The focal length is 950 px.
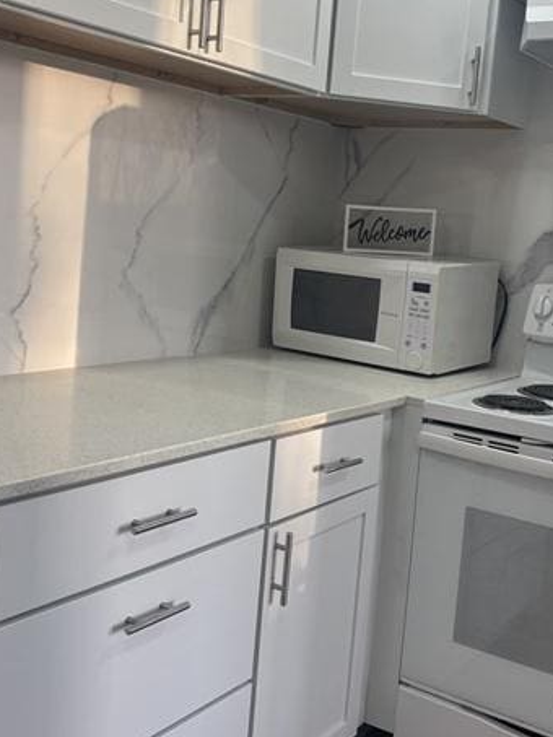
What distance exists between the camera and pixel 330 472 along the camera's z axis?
73.8 inches

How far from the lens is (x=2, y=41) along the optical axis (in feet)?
5.89

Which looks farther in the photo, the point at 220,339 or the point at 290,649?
the point at 220,339

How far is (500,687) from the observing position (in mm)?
1920

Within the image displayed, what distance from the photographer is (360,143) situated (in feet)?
9.03

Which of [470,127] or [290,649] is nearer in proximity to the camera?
[290,649]

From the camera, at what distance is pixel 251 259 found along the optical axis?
8.32 ft

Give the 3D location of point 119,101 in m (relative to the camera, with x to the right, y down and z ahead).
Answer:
(-0.34, -0.58, 2.07)

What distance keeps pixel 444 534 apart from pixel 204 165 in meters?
1.05

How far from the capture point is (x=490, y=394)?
2103mm

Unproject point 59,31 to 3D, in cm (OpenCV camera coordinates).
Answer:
(-39, -60, 171)

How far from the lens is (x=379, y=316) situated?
2.32m

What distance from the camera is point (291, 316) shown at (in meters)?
2.50

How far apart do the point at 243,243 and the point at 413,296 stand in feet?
1.64

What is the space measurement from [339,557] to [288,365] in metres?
0.56

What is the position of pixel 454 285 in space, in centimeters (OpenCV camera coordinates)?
(43, -20, 229)

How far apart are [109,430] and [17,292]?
1.70ft

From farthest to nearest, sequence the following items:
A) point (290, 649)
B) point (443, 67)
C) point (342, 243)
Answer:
point (342, 243) → point (443, 67) → point (290, 649)

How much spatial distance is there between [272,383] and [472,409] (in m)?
0.44

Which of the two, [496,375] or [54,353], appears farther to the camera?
[496,375]

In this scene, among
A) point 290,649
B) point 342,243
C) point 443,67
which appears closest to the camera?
point 290,649

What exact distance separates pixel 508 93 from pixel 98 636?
1631 mm

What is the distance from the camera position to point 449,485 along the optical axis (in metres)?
1.97
